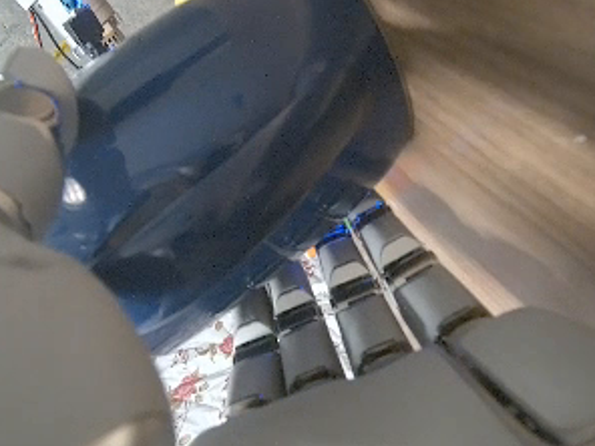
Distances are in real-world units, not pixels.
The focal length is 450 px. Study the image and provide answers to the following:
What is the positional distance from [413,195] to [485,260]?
0.046 meters

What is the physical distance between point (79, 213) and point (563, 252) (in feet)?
0.363

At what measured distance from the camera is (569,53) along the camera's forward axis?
75 millimetres

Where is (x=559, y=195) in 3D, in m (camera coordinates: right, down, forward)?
(0.056, -0.005, 0.097)

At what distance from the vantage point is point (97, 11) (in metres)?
0.435

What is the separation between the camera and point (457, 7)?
9.7 cm

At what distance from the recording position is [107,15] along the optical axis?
439 mm

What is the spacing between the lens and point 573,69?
76 mm

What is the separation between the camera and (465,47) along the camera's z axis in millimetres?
101

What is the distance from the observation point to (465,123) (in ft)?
0.390

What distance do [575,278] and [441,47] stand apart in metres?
0.060

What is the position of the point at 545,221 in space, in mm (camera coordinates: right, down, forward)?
(59, 0, 107)

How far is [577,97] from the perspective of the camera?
3.07 inches

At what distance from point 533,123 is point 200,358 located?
0.879 metres

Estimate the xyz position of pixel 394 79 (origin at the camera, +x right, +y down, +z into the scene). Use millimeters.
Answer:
(28, -36, 131)

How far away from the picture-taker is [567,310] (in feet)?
0.390
